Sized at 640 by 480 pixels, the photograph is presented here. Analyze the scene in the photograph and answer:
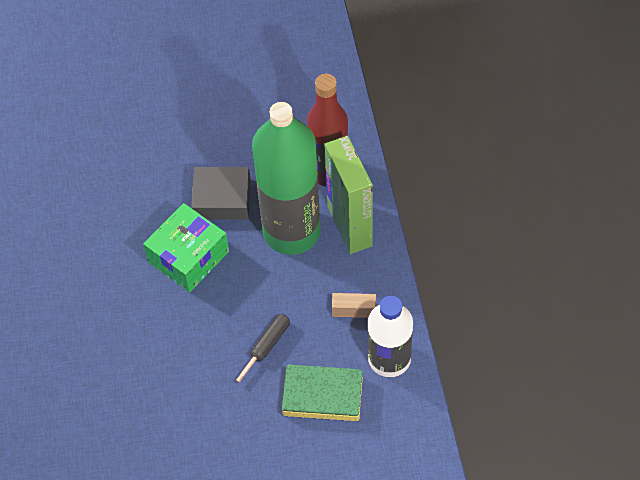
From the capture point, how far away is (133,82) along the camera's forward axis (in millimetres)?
2411

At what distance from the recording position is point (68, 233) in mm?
2271

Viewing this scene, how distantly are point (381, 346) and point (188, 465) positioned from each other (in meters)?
0.32

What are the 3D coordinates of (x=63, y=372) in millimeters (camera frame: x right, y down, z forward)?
(-371, 191, 2153)

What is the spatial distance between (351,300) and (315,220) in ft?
0.43

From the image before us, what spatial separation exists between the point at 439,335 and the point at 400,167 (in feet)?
1.32

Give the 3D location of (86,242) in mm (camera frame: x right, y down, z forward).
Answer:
(-354, 4, 2262)

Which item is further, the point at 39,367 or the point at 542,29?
the point at 542,29

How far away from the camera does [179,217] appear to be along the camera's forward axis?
7.259 feet

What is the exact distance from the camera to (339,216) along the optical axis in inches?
87.18

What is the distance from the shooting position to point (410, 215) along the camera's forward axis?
309.9 cm

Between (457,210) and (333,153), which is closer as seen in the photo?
(333,153)

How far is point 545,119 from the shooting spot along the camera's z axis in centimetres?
321.0

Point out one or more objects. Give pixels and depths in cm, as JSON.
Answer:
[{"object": "block", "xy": [352, 304], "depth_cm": 216.0}]

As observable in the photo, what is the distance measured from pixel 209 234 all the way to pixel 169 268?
0.253 feet

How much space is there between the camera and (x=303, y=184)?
6.843 feet

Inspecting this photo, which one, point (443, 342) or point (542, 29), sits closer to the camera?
point (443, 342)

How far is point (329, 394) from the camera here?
6.880 feet
